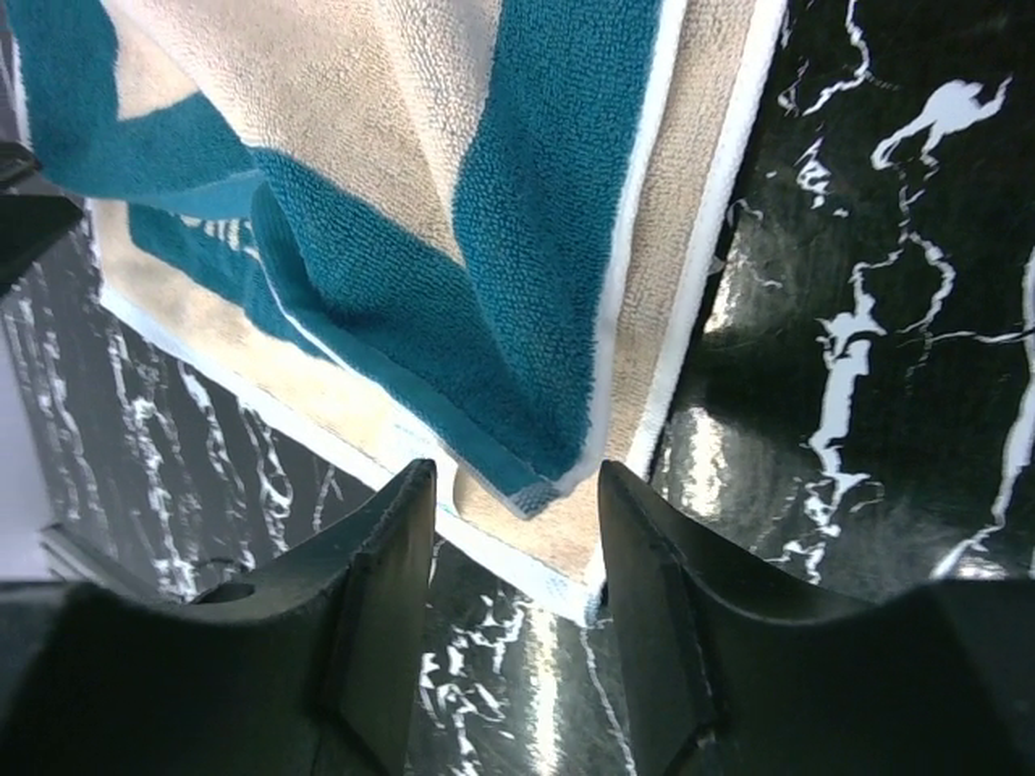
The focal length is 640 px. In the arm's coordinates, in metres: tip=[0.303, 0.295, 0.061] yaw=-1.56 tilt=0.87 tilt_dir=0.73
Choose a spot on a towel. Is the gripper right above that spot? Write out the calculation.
Towel: at (422, 225)
Going straight down, the gripper lands at: (516, 477)
Gap right in the picture ≈ -0.049 m
Gap up in the picture ≈ 0.058 m
Picture right, in the arm's axes = (cos(yaw), sin(yaw)) = (cos(-1.56), sin(-1.56)) = (0.011, -1.000)
Picture up, in the arm's axes = (-sin(yaw), cos(yaw)) = (1.000, 0.011)
Move = gap right * picture right + gap up * picture up = -0.049 * (0.011, -1.000) + 0.058 * (1.000, 0.011) = (0.057, 0.050) m
New position = tip + move = (0.303, 0.295) + (0.057, 0.050) = (0.360, 0.345) m
Length of the move = sqrt(0.057^2 + 0.050^2) = 0.076 m
Lined up (within 0.02 m)? 0.076 >= 0.02, so no
